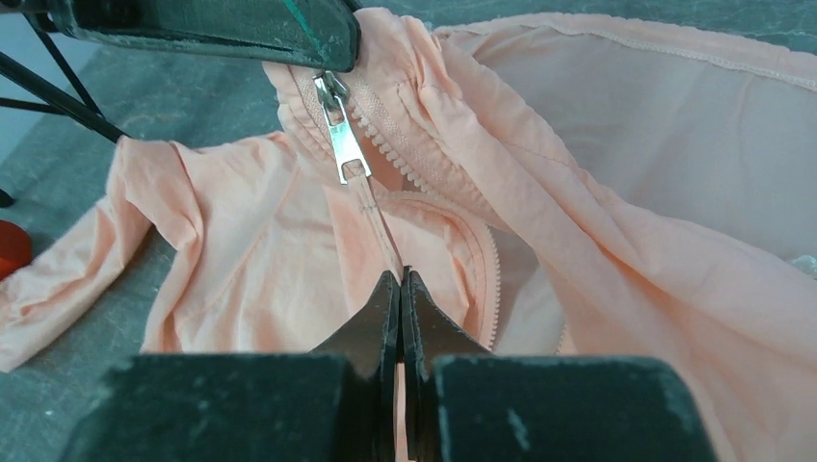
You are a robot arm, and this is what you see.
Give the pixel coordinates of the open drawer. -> The camera can't see the open drawer from here.
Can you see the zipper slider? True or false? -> True
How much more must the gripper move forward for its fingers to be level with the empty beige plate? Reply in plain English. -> I can't see the empty beige plate here.
